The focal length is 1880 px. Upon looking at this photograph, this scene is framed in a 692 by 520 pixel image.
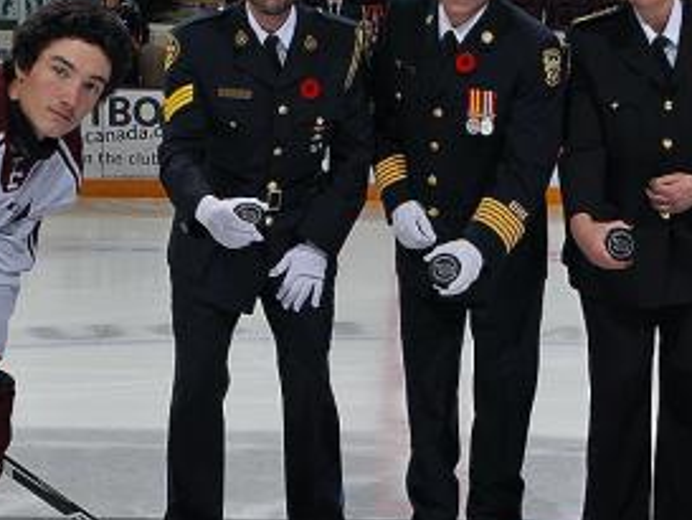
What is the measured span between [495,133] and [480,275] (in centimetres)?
31

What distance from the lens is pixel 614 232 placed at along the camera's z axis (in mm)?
3746

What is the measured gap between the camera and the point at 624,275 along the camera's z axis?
3.85 metres

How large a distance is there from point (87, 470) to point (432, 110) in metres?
1.56

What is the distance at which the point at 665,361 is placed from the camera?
155 inches

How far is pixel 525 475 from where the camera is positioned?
193 inches

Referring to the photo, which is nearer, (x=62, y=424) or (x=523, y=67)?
(x=523, y=67)

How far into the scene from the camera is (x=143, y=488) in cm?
473

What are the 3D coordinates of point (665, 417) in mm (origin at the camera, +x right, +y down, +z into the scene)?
(671, 330, 3914)

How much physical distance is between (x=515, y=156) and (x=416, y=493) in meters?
0.75

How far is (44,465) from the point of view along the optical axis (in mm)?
4928

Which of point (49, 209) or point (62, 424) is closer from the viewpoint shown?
point (49, 209)

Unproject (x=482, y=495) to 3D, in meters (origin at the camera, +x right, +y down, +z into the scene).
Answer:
(0.29, 0.50, 3.96)

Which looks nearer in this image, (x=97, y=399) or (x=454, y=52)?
(x=454, y=52)

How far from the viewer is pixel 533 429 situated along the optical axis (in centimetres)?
542

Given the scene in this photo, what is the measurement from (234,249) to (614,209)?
0.80m

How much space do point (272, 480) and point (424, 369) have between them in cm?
97

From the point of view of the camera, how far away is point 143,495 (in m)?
4.65

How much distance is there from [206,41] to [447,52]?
497 mm

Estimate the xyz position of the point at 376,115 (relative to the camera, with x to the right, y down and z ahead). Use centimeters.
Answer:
(7, -31, 401)

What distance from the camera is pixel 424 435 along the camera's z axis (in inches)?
157
